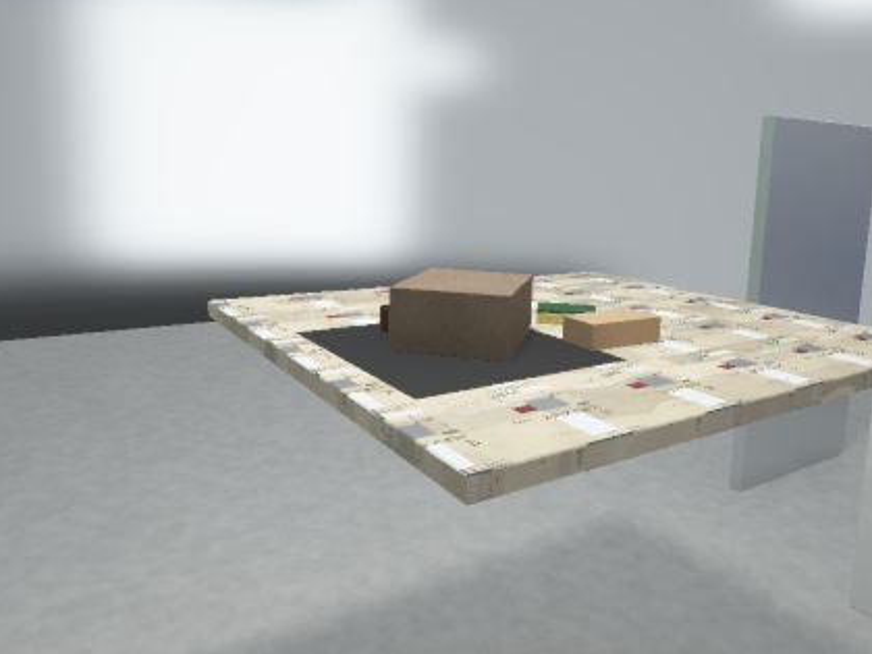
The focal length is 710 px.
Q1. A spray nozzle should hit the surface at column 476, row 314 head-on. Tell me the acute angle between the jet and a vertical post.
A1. 90°

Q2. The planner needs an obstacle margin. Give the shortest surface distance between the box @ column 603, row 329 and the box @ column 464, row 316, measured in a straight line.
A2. 60 mm

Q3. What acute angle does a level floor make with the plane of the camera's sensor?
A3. 77°

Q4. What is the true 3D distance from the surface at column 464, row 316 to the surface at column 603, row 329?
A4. 221 mm

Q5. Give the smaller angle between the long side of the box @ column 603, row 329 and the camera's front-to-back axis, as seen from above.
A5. 61°

